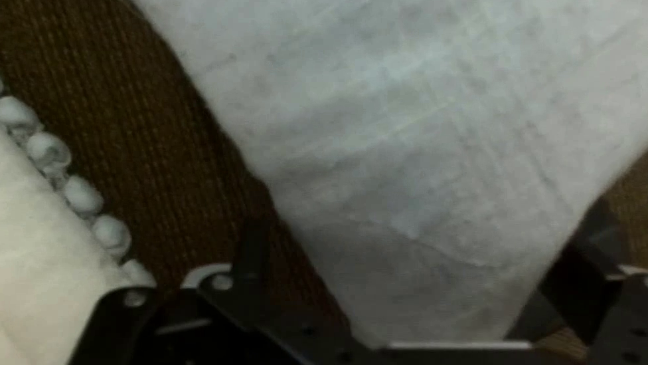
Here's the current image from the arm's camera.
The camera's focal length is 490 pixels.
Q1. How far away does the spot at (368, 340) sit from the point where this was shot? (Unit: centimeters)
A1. 15.6 cm

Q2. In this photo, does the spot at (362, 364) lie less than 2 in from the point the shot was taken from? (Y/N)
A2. N

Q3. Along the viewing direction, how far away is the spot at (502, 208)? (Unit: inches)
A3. 4.7 in

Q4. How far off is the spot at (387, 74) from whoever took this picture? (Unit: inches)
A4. 4.4 in

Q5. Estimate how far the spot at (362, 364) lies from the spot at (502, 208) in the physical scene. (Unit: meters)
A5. 0.057 m

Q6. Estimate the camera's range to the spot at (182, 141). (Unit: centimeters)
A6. 22.0 cm

